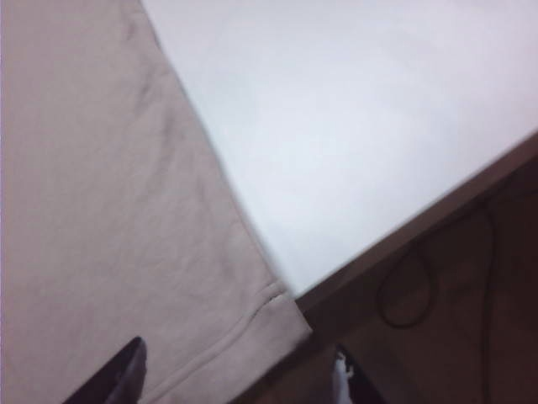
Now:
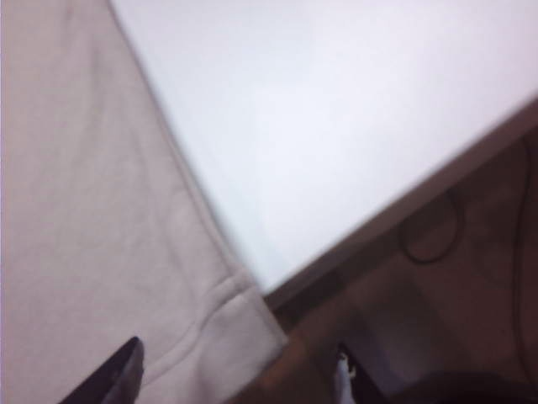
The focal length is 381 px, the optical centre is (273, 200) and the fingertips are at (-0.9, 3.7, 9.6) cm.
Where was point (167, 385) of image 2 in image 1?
[214, 368]
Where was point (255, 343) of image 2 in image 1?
[290, 328]
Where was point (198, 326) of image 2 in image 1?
[248, 318]
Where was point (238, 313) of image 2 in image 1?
[280, 307]
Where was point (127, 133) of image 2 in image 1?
[192, 180]
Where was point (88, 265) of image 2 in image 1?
[144, 280]
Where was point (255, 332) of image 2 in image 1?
[291, 321]
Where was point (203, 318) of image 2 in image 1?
[253, 311]
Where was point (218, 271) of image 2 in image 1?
[266, 277]
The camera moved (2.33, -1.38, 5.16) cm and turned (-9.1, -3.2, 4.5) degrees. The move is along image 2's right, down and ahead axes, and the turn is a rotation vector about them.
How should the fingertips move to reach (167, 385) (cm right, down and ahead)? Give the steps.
Match in image 1: (214, 368)
Lens distortion: small
With the camera's turn undone = (214, 368) rotated by (9.1, 3.2, -4.5) degrees = (248, 302)
Parallax in y = 302 − 385 = -83 px
Pixels from centre = 302 − 200 = 102 px
Depth = (focal length × move down − pixels from centre × move ahead) ÷ parallax = (381 × (-1.38) − 102 × 5.16) ÷ (-83) = (-525.78 − 526.32) ÷ (-83) = -1052.1 ÷ (-83) = 12.7 cm
Right of the camera = (x − centre x) × depth ÷ focal length = (167 − 273) × 12.7 ÷ 381 = -3.5 cm
Down from the camera = (y − centre y) × depth ÷ focal length = (385 − 200) × 12.7 ÷ 381 = 6.2 cm
Offset = (right, down, depth) − fingertips = (-3.5, 6.2, 12.7) − (-0.9, 3.7, 9.6) = (-2.6, 2.5, 3.1) cm
Between the fingers? no
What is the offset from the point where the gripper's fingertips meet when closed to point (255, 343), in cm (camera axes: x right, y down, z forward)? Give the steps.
Match in image 1: (290, 328)
Lens distortion: small
With the camera's turn undone = (290, 328) rotated by (9.1, 3.2, -4.5) degrees = (318, 262)
Parallax in y = 262 − 343 = -81 px
Pixels from centre = 262 − 200 = 62 px
Depth = (focal length × move down − pixels from centre × move ahead) ÷ parallax = (381 × (-1.38) − 62 × 5.16) ÷ (-81) = (-525.78 − 319.92) ÷ (-81) = -845.7 ÷ (-81) = 10.4 cm
Right of the camera = (x − centre x) × depth ÷ focal length = (255 − 273) × 10.4 ÷ 381 = -0.5 cm
Down from the camera = (y − centre y) × depth ÷ focal length = (343 − 200) × 10.4 ÷ 381 = 3.9 cm
Offset = (right, down, depth) − fingertips = (-0.5, 3.9, 10.4) − (-0.9, 3.7, 9.6) = (0.4, 0.2, 0.8) cm
Between the fingers? maybe
